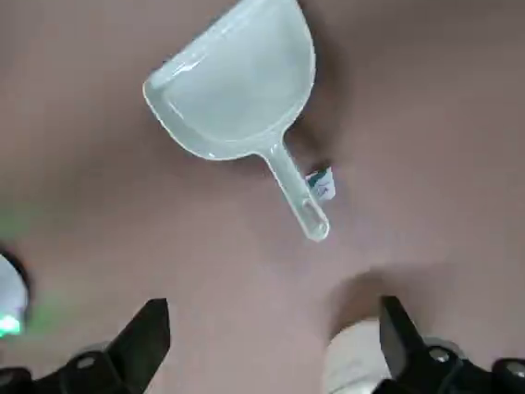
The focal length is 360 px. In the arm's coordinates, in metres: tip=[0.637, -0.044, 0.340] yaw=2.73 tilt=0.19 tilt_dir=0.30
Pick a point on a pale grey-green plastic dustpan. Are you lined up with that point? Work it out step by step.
Pale grey-green plastic dustpan: at (228, 95)
Where the gripper would land: (327, 155)
Gap right in the picture ≈ -0.133 m
Gap up in the picture ≈ 0.077 m
Picture right, in the arm's axes = (cos(yaw), sin(yaw)) = (cos(2.73), sin(2.73)) = (-0.916, 0.400)
Picture up, in the arm's axes = (-sin(yaw), cos(yaw)) = (-0.400, -0.916)
Move = gap right * picture right + gap up * picture up = -0.133 * (-0.916, 0.400) + 0.077 * (-0.400, -0.916) = (0.091, -0.124) m
Goal = tip + move = (0.637, -0.044) + (0.091, -0.124) = (0.728, -0.168) m
Length of the move = sqrt(0.091^2 + (-0.124)^2) = 0.154 m
Lined up (within 0.02 m)? 0.154 >= 0.02, so no
